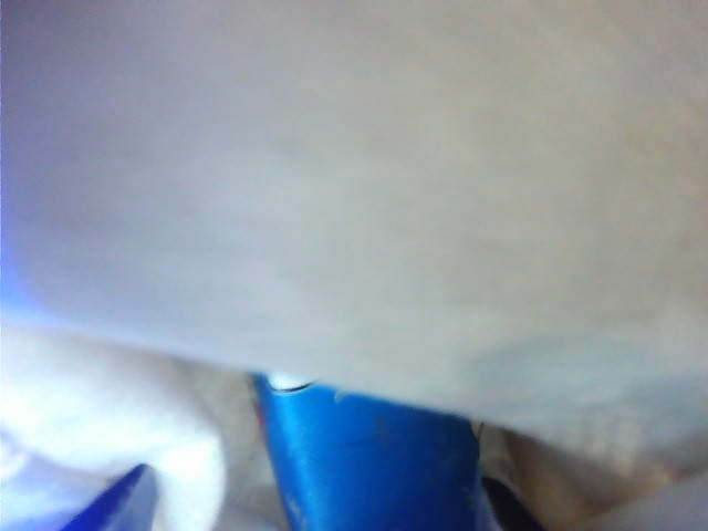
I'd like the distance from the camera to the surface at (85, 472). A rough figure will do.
Depth: 94 millimetres.
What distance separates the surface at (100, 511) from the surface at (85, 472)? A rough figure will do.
That's roughly 14 millimetres.
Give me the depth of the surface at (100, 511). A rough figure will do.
About 83 millimetres from the camera.
